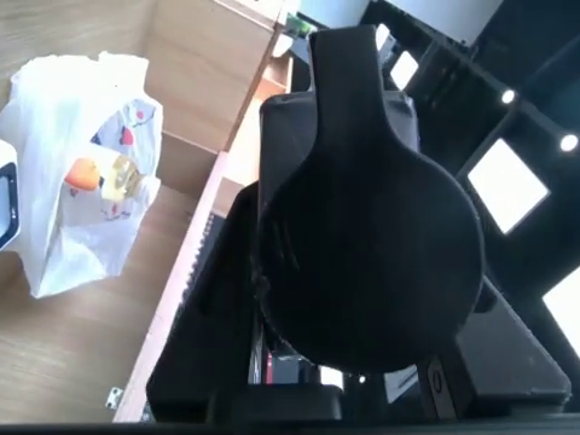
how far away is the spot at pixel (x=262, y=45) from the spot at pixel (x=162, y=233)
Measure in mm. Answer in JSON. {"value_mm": 470}
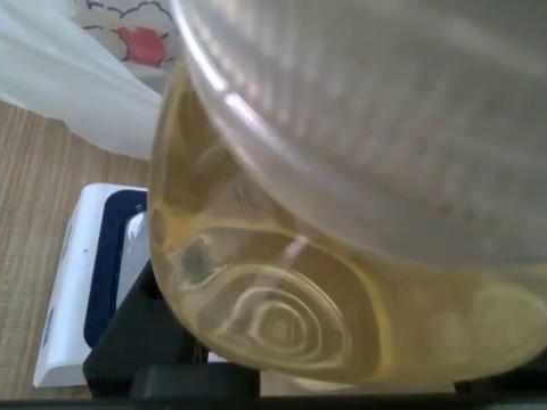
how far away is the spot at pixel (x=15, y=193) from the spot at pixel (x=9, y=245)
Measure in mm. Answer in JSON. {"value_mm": 35}
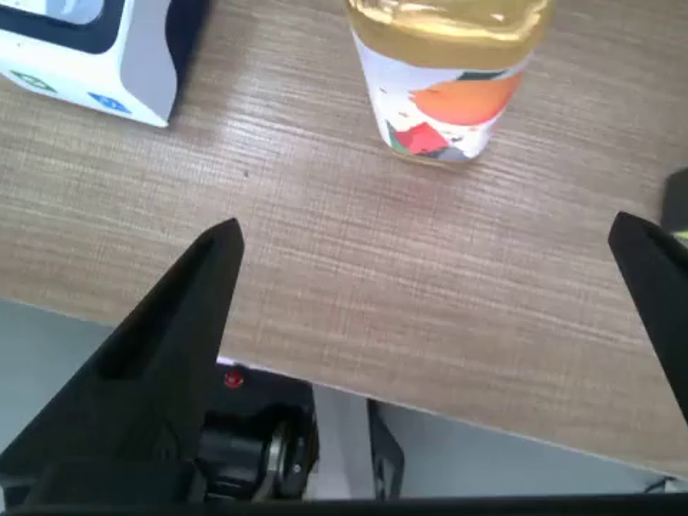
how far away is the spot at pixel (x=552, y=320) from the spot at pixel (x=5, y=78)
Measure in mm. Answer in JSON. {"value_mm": 361}
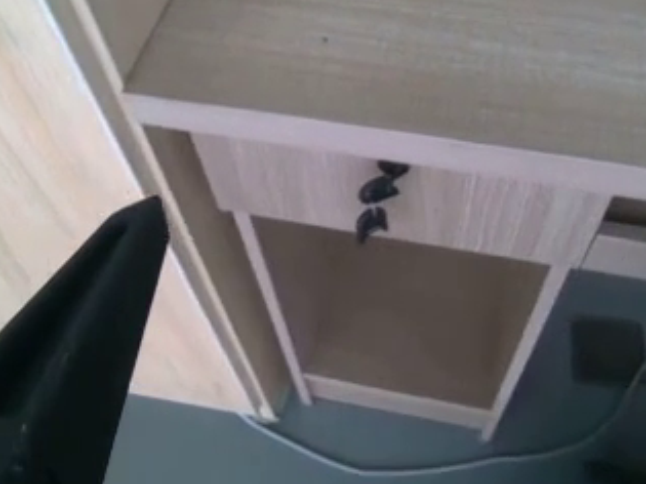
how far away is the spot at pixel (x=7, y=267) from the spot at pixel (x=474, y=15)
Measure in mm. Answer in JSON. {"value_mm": 486}
